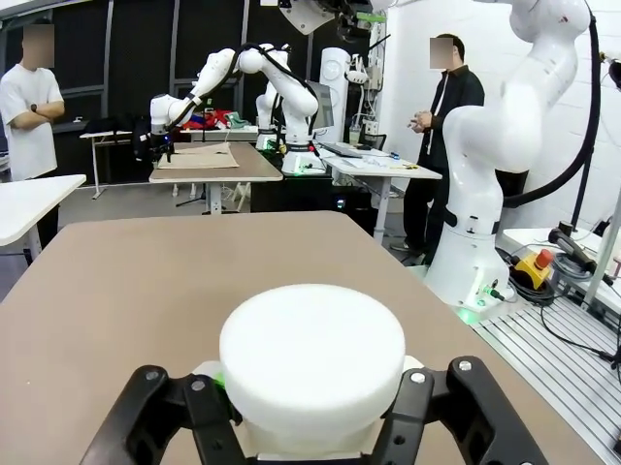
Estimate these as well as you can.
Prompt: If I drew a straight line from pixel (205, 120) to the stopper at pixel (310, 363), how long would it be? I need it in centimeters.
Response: 371.2 centimeters

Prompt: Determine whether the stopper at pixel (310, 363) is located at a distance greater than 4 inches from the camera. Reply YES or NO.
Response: NO

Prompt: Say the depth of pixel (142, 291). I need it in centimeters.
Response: 40.8 centimeters

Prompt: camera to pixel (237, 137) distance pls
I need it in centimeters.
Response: 339.9 centimeters

